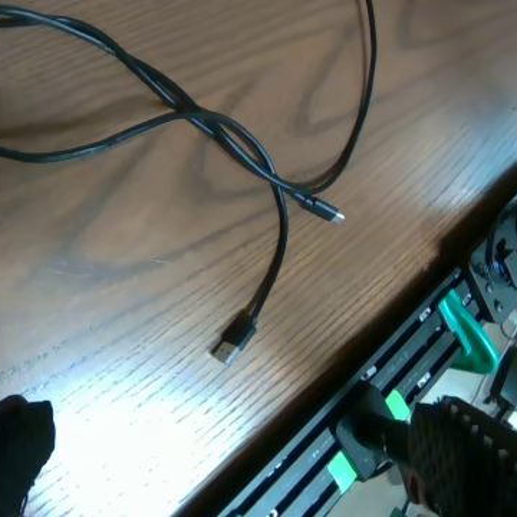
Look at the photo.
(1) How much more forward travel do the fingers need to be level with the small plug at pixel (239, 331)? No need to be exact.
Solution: 18 cm.
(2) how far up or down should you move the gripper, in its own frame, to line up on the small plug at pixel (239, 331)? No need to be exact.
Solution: Down 10 cm.
